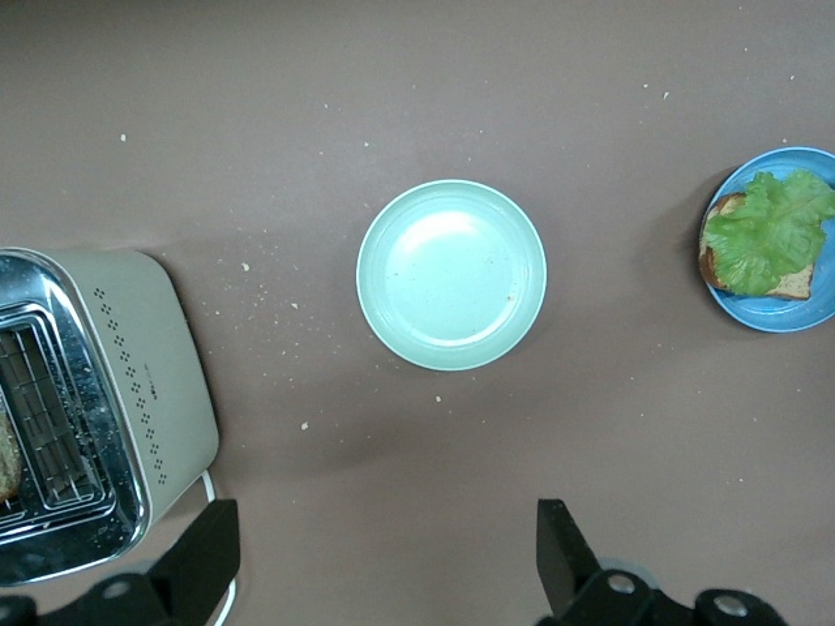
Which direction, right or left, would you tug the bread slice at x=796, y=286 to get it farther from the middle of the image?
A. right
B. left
A
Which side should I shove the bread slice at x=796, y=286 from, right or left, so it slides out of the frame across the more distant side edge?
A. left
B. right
B
